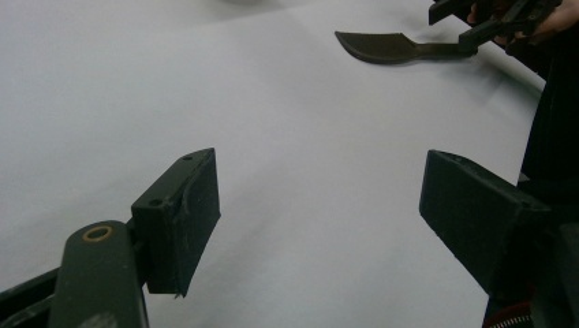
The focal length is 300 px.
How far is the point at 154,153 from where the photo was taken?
16.7cm

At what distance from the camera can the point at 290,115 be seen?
22.2 cm

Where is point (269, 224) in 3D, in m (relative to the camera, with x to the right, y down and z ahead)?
(-0.010, 0.035, 0.167)

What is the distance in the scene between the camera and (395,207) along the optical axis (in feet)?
0.676

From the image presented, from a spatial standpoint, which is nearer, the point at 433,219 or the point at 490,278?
the point at 490,278

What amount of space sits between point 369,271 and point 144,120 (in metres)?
0.160

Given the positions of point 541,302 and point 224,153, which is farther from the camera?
point 224,153

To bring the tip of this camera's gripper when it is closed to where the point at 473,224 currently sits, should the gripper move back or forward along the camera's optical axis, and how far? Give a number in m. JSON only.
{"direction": "back", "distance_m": 0.032}

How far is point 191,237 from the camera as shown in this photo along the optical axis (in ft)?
0.254

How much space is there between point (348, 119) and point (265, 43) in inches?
4.03

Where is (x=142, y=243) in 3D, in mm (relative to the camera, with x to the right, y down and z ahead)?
(-32, 18, 66)

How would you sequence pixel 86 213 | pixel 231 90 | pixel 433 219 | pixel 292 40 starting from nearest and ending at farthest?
pixel 433 219 → pixel 86 213 → pixel 231 90 → pixel 292 40

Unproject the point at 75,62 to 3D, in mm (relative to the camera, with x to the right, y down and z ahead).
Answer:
(-132, -63, 182)

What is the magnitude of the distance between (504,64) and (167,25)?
0.467 meters

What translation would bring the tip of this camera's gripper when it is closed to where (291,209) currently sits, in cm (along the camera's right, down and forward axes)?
(-0.9, 2.1, 6.4)

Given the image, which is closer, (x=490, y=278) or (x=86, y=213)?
(x=490, y=278)

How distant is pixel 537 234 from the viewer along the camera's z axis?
0.222 feet

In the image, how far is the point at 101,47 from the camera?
196mm

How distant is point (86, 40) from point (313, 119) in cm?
16.5

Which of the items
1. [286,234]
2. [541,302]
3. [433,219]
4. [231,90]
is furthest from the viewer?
[231,90]

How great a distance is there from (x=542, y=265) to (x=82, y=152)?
18.8 centimetres

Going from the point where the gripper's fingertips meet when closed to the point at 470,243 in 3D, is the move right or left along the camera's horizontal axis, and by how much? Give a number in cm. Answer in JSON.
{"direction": "right", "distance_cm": 4.0}

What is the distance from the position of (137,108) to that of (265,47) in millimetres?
129

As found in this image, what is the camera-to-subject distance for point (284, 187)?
184mm

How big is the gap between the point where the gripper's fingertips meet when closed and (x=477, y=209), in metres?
0.053

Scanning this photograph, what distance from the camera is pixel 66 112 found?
16.2 centimetres

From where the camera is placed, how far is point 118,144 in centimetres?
16.2
